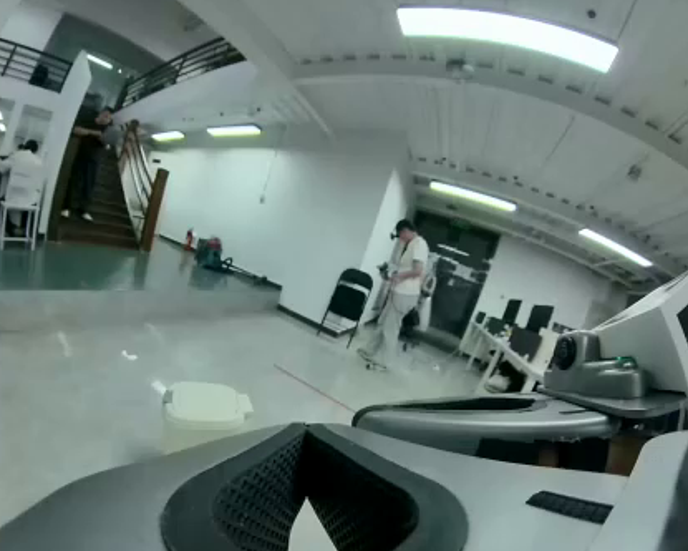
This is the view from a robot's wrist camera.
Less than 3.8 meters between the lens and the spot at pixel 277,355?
yes
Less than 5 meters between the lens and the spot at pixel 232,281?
yes
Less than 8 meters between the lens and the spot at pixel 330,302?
yes
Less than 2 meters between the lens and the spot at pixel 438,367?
no
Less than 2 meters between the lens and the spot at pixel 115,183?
no
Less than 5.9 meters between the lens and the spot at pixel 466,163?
yes
